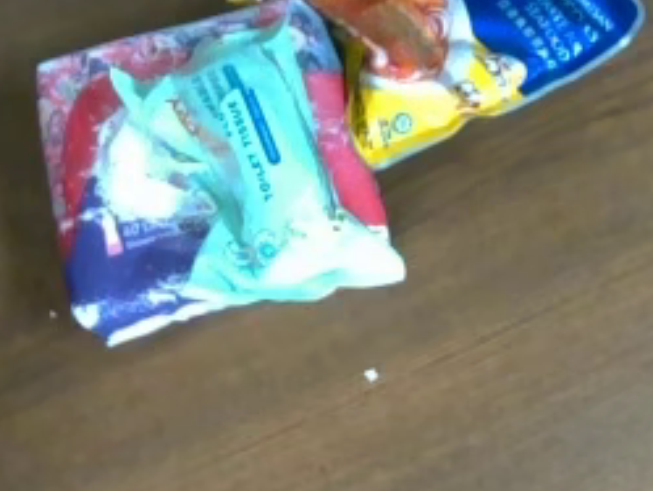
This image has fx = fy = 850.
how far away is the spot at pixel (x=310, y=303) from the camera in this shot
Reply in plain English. Around 398 mm.
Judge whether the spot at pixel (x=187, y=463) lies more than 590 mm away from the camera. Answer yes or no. No.
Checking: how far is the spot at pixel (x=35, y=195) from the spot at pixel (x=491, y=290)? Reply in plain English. Estimated: 224 mm.
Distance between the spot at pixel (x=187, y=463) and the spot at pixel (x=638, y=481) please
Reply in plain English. Estimated: 197 mm.
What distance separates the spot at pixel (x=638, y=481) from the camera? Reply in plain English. 367 mm.
